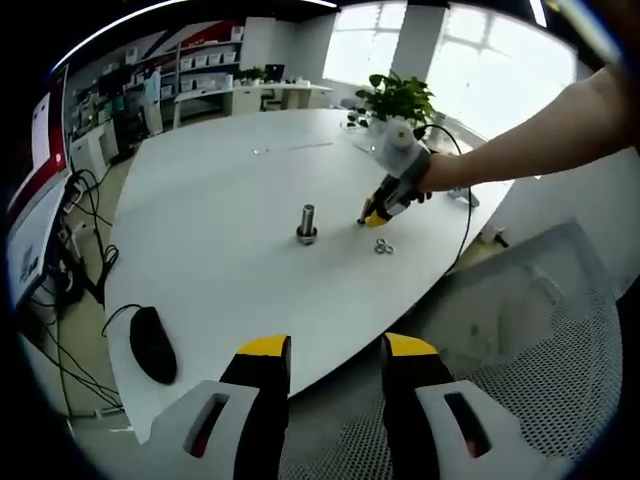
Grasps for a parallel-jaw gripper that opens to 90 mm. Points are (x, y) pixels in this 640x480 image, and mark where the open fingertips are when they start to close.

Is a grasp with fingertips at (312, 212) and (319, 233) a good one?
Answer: Yes

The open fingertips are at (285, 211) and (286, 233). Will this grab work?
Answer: No

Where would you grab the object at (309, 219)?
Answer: [[293, 228], [321, 220]]

